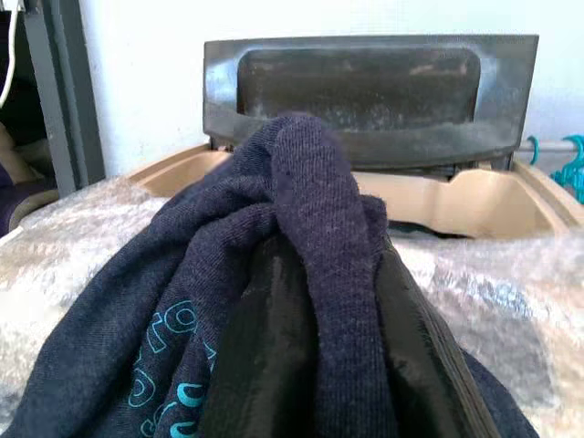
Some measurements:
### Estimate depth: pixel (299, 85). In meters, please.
0.519

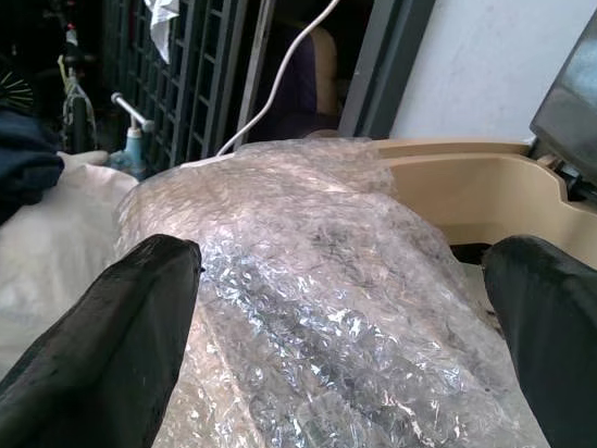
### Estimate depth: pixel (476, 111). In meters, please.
0.679

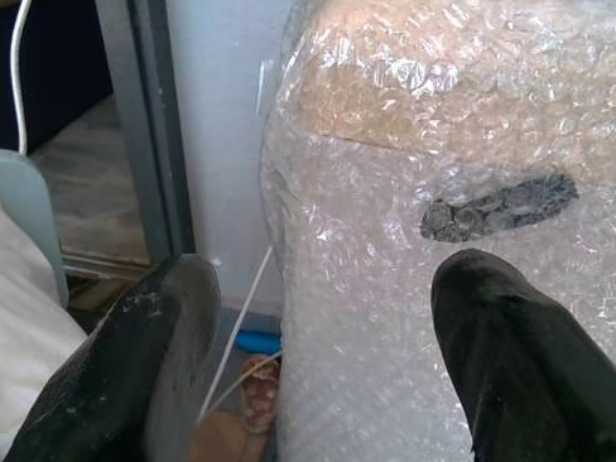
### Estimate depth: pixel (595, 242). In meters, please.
0.178

